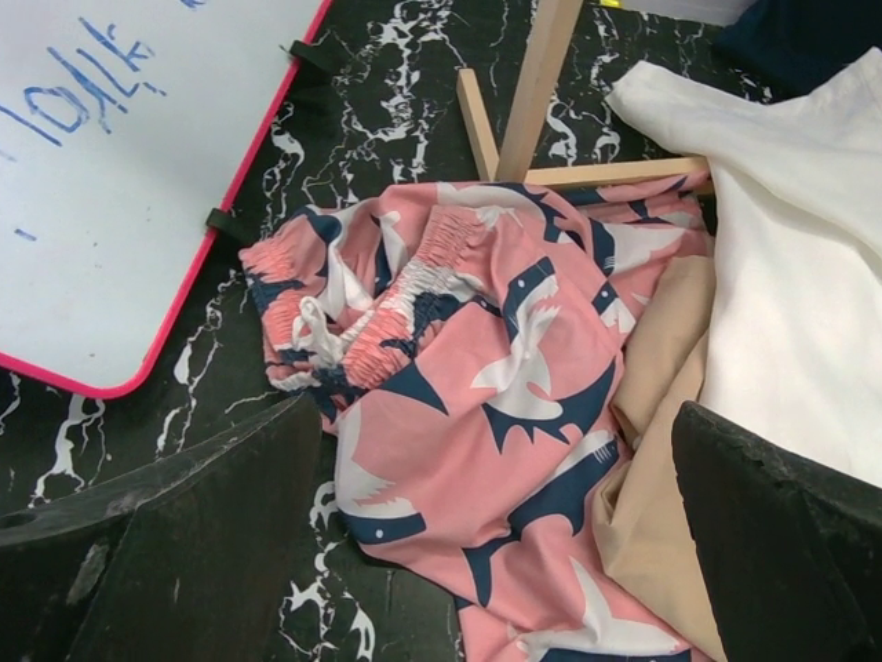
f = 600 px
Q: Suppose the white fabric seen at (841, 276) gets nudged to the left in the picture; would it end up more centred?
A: Yes
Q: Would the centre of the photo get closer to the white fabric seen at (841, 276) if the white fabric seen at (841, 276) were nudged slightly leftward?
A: Yes
